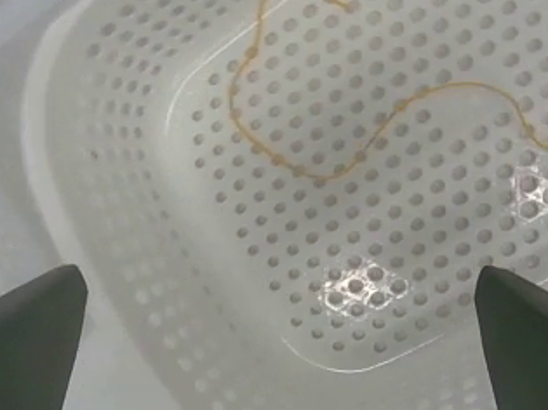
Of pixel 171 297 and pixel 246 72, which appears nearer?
pixel 171 297

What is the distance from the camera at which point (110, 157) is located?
326mm

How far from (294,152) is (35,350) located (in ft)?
0.772

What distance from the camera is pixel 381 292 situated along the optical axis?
13.22 inches

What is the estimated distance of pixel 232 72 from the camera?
352 mm

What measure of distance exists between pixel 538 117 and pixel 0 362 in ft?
0.901

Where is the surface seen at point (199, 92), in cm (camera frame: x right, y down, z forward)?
(-3.9, -5.9, 35.7)

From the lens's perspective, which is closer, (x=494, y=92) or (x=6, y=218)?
(x=494, y=92)

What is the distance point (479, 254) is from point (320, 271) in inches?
3.05

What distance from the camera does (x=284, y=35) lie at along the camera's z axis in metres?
0.345

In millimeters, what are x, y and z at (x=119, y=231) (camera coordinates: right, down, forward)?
(-71, 12, 310)

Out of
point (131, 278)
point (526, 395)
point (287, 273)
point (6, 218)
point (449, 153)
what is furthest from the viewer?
point (6, 218)

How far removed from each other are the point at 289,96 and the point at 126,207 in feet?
0.324

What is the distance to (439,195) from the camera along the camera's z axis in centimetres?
32.7

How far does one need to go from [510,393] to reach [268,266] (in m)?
0.227

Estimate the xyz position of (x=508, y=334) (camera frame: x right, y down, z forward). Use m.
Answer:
(0.045, 0.025, 0.129)

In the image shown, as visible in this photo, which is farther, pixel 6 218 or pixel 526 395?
pixel 6 218

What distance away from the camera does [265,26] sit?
34.8 centimetres

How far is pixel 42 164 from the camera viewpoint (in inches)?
11.31

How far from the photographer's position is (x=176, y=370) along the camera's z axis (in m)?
0.289

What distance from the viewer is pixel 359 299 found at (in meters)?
0.339

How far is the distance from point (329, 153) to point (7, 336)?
0.246 metres

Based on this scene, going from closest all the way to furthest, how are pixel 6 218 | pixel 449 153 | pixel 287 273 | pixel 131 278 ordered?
pixel 131 278, pixel 449 153, pixel 287 273, pixel 6 218
